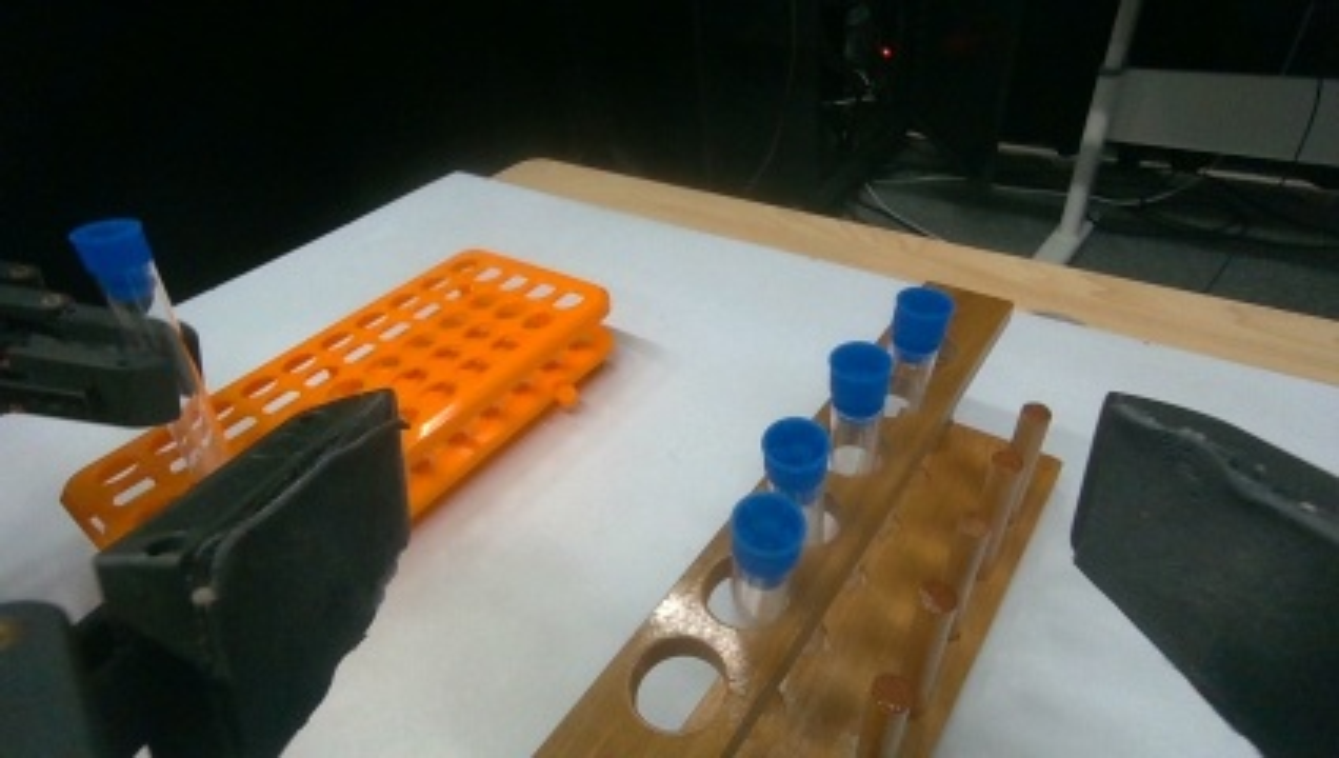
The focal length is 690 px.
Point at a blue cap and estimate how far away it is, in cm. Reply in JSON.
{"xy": [768, 516], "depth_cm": 15.3}
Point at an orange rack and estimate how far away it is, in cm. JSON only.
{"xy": [484, 339], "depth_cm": 35.3}
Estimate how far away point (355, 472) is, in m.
0.073
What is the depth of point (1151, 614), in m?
0.076
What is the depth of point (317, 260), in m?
0.567
